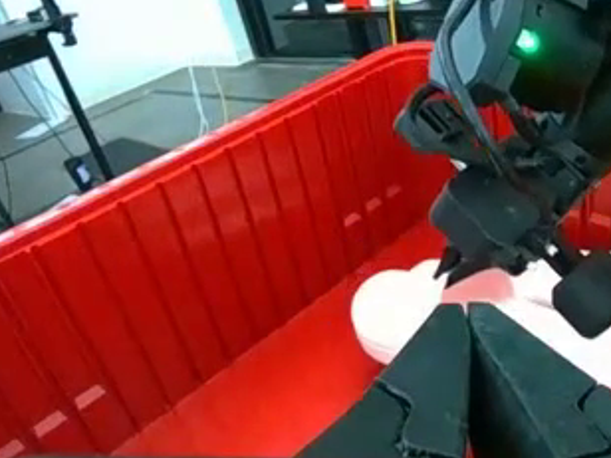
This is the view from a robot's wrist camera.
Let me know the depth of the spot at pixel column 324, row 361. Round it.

Close to 58 centimetres.

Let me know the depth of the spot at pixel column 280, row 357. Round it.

Close to 60 centimetres.

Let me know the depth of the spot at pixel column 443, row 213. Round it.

Close to 37 centimetres.

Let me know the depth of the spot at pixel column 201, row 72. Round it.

Close to 519 centimetres.

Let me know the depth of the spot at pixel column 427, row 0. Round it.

Close to 230 centimetres.

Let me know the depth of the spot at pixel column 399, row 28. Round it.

Close to 249 centimetres.

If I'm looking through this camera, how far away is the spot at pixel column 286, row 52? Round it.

528 centimetres.

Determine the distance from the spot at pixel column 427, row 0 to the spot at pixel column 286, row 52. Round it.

Estimated: 309 centimetres.

